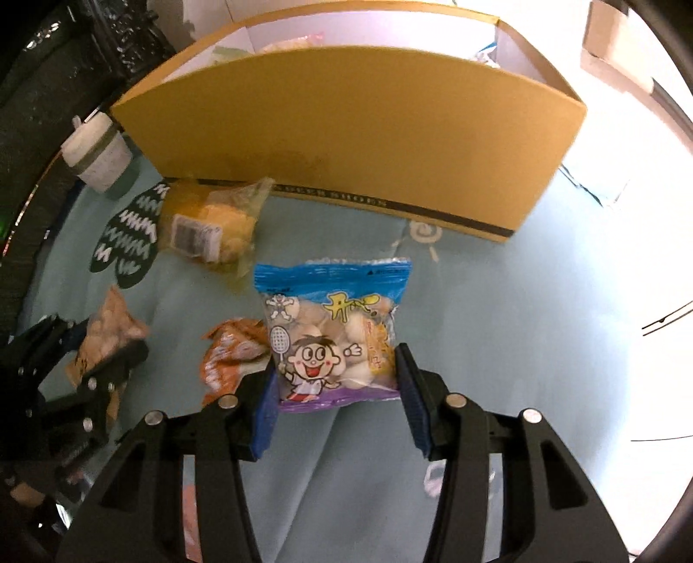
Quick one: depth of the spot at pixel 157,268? About 19.0 centimetres from the camera.
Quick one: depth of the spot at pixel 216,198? About 14.9 centimetres from the camera.
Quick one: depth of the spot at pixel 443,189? About 14.0 centimetres from the camera.
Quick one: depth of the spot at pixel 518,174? About 10.6 centimetres from the camera.
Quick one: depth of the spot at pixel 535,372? About 12.5 centimetres from the camera.
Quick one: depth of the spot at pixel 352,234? About 17.7 centimetres from the camera.
